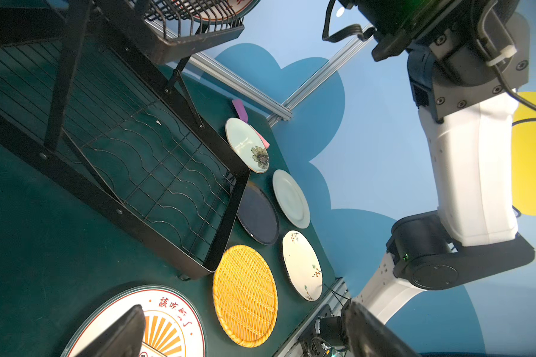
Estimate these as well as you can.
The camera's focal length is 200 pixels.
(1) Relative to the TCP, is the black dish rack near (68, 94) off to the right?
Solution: nope
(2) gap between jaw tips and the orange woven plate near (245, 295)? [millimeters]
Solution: approximately 348 mm
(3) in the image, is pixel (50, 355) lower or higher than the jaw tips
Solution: lower
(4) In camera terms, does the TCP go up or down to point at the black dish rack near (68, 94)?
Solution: up
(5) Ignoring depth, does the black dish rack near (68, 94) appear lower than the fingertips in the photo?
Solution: nope
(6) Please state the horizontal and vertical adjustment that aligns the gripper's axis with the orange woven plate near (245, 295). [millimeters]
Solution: right: 2 mm, down: 266 mm
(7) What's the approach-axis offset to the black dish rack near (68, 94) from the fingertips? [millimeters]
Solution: approximately 136 mm
